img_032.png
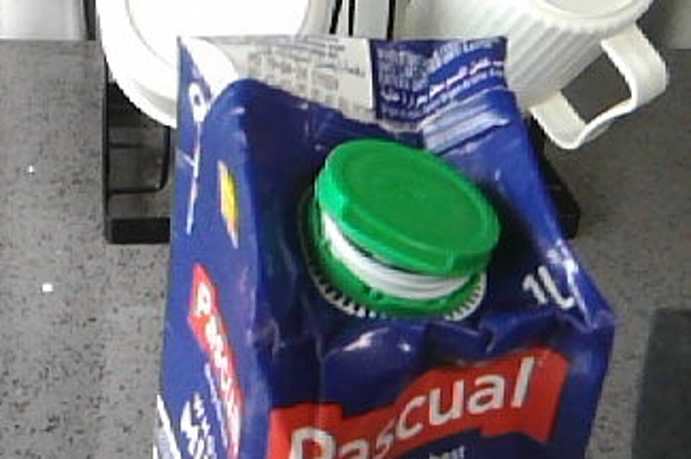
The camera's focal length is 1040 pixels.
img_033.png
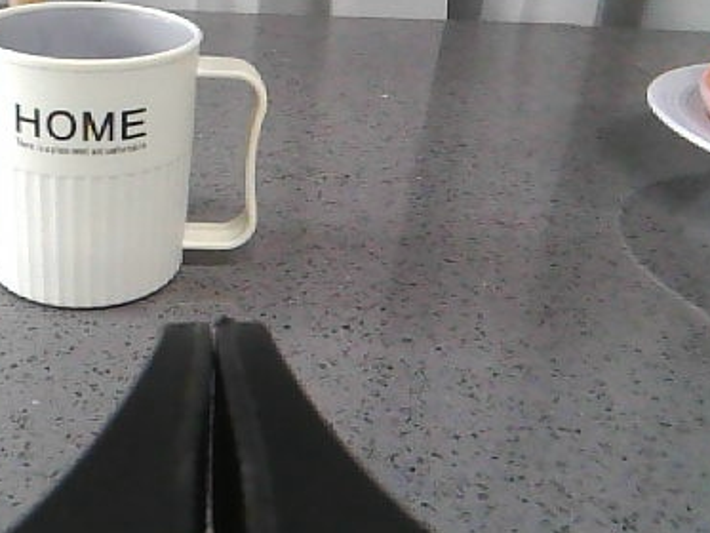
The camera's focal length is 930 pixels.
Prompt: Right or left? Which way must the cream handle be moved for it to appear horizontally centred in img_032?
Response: Left.

